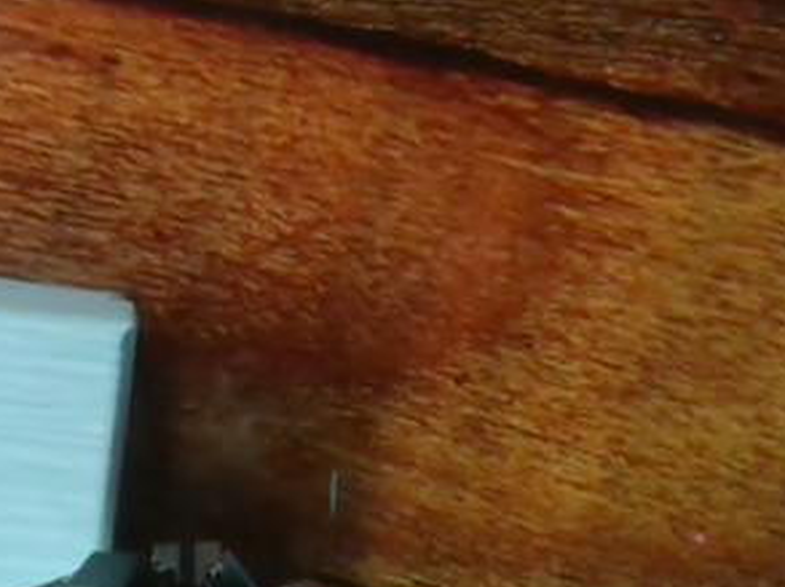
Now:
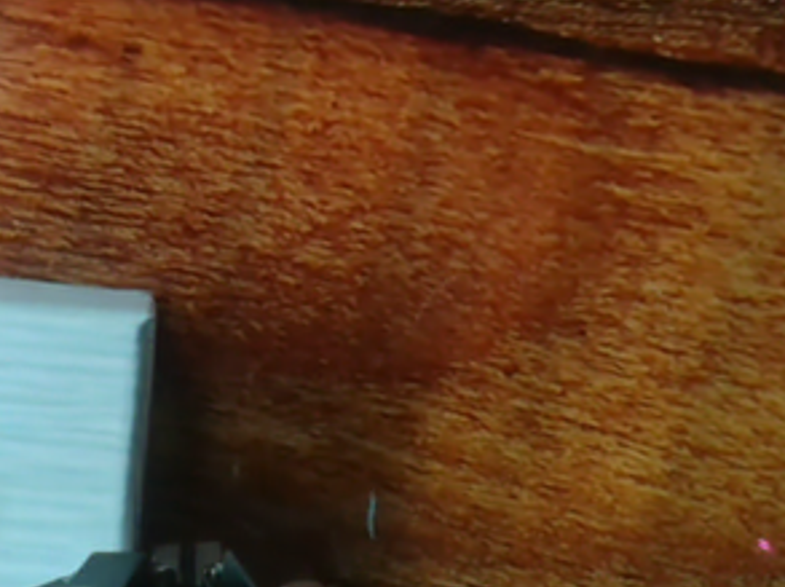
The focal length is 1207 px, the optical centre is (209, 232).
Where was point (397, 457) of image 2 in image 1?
[352, 458]
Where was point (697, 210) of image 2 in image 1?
[640, 233]
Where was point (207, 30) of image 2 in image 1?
[183, 45]
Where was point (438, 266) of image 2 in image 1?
[395, 278]
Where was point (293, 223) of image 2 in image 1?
[259, 232]
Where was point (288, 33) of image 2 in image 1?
[260, 50]
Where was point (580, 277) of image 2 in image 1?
[529, 293]
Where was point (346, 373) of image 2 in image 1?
[306, 377]
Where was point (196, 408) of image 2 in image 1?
[162, 406]
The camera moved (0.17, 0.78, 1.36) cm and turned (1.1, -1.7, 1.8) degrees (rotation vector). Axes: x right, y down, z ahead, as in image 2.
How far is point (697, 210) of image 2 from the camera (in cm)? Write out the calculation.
Same point in image 1: (640, 233)
Lens distortion: small
Without the rotation = (640, 233) rotated by (-1.1, 1.7, -1.8) degrees = (681, 242)
Shift in y = 242 - 210 = 32 px
Pixels from centre = 242 - 232 = 10 px
Depth = (focal length * move down - pixels from centre * move ahead) / shift = (1207 * 0.78 - 10 * 1.36) / 32 = (941.46 - 13.6) / 32 = 927.86 / 32 = 29.0 cm
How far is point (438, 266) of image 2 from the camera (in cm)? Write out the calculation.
Same point in image 1: (395, 278)
Lens distortion: small
Without the rotation = (395, 278) rotated by (-1.1, 1.7, -1.8) degrees = (434, 295)
Shift in y = 295 - 266 = 29 px
Pixels from centre = 295 - 232 = 63 px
Depth = (focal length * move down - pixels from centre * move ahead) / shift = (1207 * 0.78 - 63 * 1.36) / 29 = (941.46 - 85.68) / 29 = 855.78 / 29 = 29.5 cm
